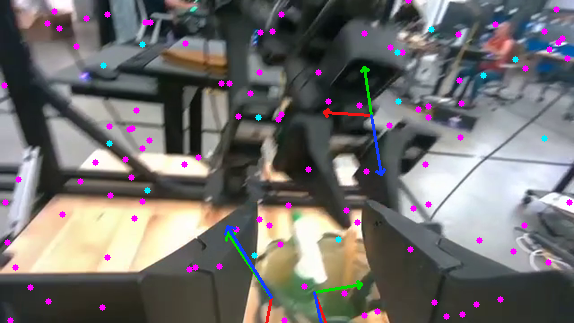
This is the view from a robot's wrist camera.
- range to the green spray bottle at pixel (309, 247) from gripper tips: 25.6 centimeters
